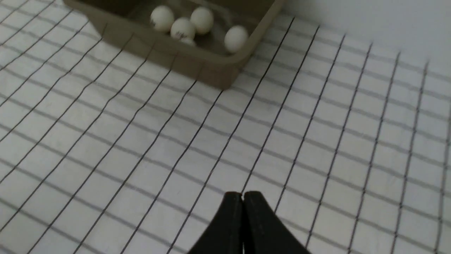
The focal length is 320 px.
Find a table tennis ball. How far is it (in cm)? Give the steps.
Pixel: (202, 18)
Edge pixels: (194, 24), (213, 14)
Apparent size = √((213 − 194)² + (24 − 14)²) = 21 px
Real size ≈ 3.8 cm
Distance from the camera = focal length × real size / apparent size = 320 × 3.8 / 21 = 57.9 cm
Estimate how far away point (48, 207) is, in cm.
39.2
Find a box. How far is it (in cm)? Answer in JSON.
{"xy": [198, 64], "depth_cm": 46.1}
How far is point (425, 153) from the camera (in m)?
0.452
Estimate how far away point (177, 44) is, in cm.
43.1
